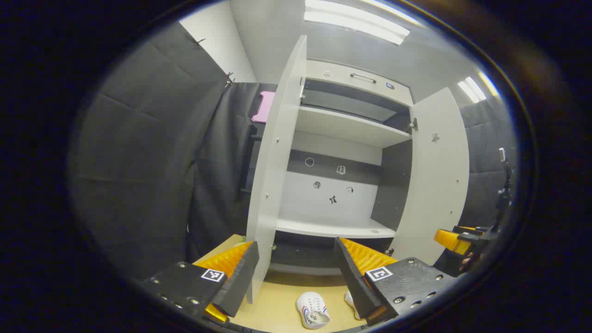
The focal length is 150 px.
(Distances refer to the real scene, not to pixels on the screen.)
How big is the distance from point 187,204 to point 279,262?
2.122 feet

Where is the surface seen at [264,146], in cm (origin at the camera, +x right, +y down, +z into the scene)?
(-4.1, -3.2, 18.8)

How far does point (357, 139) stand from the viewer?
0.67 metres

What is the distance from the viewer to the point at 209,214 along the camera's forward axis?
690 mm

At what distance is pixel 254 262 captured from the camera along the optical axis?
119 millimetres

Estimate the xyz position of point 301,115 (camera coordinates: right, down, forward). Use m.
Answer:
(0.022, -0.228, 0.531)

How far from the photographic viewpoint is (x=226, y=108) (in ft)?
2.52

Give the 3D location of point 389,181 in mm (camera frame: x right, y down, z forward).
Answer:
(434, 68, 584)

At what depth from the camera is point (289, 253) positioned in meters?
0.52

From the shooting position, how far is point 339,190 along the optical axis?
2.206 ft

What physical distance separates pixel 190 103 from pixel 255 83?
0.51 m

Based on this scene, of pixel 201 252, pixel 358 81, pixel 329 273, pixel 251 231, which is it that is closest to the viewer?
pixel 251 231

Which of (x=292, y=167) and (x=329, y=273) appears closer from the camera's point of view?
(x=329, y=273)

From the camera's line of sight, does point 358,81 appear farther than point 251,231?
Yes

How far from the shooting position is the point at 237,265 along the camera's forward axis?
8.7 cm

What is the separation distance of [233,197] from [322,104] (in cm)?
73.4

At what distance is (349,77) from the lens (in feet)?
1.67

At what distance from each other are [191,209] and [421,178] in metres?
1.13

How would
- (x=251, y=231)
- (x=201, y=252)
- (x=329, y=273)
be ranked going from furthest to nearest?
1. (x=201, y=252)
2. (x=329, y=273)
3. (x=251, y=231)

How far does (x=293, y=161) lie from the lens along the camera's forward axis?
675 mm

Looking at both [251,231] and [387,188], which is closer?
[251,231]

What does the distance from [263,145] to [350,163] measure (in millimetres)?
581

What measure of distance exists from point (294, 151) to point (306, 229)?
0.40 meters
